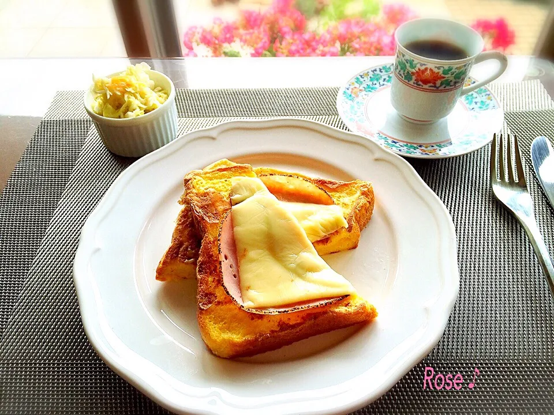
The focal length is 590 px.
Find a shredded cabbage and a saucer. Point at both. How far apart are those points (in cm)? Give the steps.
Shredded cabbage: at (127, 93), depth ~ 49.5 cm
Saucer: at (411, 136), depth ~ 51.3 cm
Difference across the image ~ 24.5 cm
Depth difference = 51.3 - 49.5 = 1.8 cm
Straight-line distance = sqrt(difference across the image**2 + depth difference**2) = sqrt(24.5**2 + 1.8**2) = 24.6 cm
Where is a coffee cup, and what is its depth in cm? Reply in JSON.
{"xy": [435, 68], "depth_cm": 48.8}
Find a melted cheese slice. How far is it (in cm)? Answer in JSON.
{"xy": [277, 252], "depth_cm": 39.4}
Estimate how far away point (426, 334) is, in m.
0.37
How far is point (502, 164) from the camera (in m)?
0.49
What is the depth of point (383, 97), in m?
0.56
